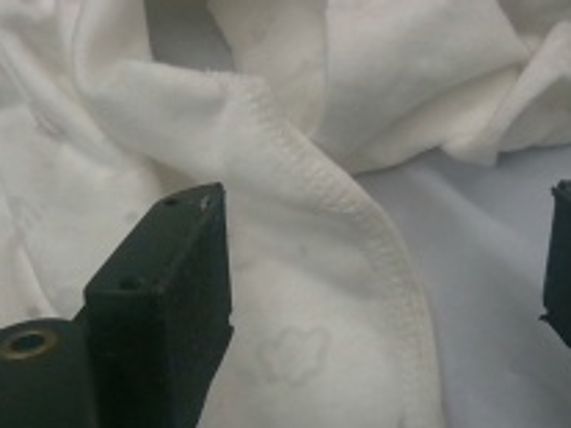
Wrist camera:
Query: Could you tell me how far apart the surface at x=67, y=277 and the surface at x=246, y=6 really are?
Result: Straight-line distance, the surface at x=67, y=277 to the surface at x=246, y=6: 0.095 metres.
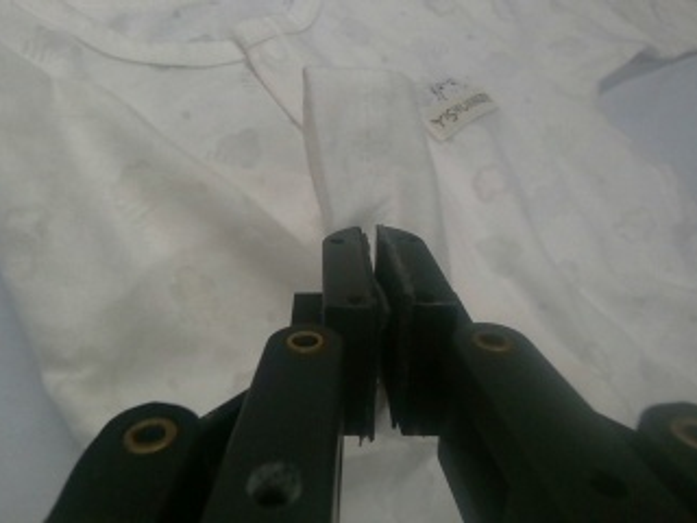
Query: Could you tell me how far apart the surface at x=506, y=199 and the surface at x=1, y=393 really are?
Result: Straight-line distance, the surface at x=506, y=199 to the surface at x=1, y=393: 0.167 metres.
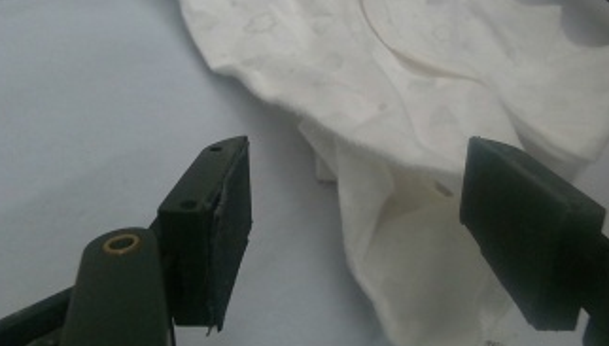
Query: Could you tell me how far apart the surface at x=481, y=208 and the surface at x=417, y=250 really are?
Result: Straight-line distance, the surface at x=481, y=208 to the surface at x=417, y=250: 0.051 metres.
